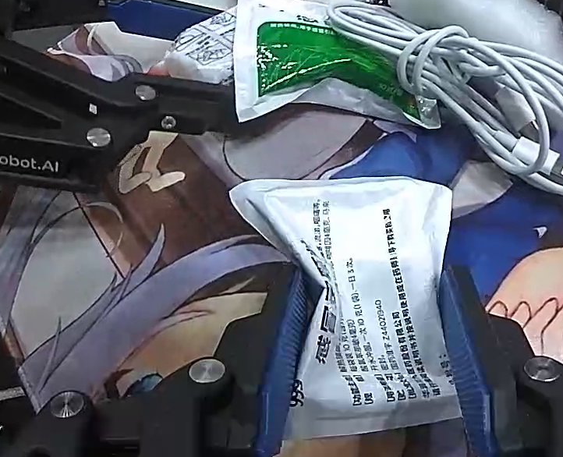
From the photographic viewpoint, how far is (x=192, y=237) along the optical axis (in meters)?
0.168

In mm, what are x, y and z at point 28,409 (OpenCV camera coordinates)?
(-92, 66, 145)

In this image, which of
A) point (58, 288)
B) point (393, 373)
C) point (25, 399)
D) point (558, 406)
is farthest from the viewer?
point (58, 288)

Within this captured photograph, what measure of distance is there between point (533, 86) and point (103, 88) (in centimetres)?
13.7

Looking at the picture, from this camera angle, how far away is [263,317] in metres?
0.102

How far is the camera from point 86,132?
12.7 centimetres

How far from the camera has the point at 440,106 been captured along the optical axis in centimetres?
16.4

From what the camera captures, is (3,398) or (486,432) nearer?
(486,432)

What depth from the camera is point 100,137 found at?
128mm

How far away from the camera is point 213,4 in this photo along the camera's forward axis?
24.3cm

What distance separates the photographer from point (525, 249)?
141mm

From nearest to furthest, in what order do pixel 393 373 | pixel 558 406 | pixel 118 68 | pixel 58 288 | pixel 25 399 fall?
1. pixel 558 406
2. pixel 393 373
3. pixel 25 399
4. pixel 58 288
5. pixel 118 68

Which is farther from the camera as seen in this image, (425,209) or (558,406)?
(425,209)

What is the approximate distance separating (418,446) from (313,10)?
0.163 meters

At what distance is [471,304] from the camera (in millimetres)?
99

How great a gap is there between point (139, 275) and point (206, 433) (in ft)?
0.325

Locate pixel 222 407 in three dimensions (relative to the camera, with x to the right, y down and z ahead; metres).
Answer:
(-0.011, 0.032, 0.081)

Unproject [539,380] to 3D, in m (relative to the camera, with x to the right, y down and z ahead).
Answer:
(0.043, 0.028, 0.072)

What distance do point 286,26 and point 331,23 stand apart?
0.018 m

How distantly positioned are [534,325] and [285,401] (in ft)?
0.276

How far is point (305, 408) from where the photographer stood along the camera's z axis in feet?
0.361

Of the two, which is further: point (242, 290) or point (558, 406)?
point (242, 290)

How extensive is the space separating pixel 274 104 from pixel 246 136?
0.083ft
